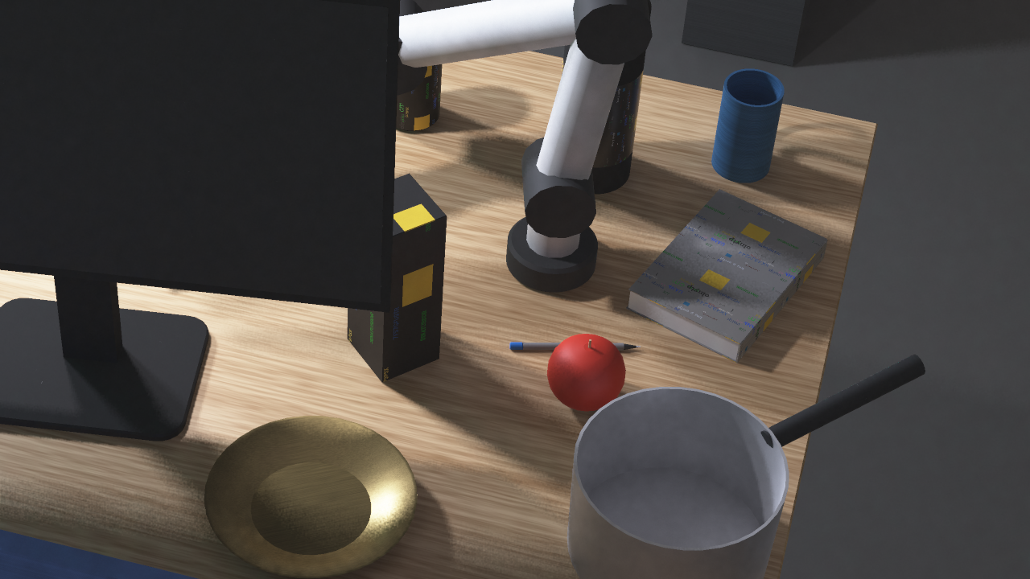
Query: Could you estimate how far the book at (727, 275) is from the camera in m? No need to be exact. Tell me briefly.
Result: Depth: 2.3 meters.
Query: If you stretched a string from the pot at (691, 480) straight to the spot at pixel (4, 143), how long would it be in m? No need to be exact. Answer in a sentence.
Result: I'd say 0.7 meters.
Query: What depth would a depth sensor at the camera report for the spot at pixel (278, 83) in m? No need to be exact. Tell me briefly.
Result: Close to 1.9 meters.
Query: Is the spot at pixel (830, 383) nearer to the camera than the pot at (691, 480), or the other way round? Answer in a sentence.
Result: The closer one is the pot at (691, 480).
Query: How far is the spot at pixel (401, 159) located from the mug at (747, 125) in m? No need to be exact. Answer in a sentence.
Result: It's about 0.4 meters.
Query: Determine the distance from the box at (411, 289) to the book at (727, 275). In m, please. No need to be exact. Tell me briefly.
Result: Around 0.4 meters.
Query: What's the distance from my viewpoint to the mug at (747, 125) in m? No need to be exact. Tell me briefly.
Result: Approximately 2.4 meters.
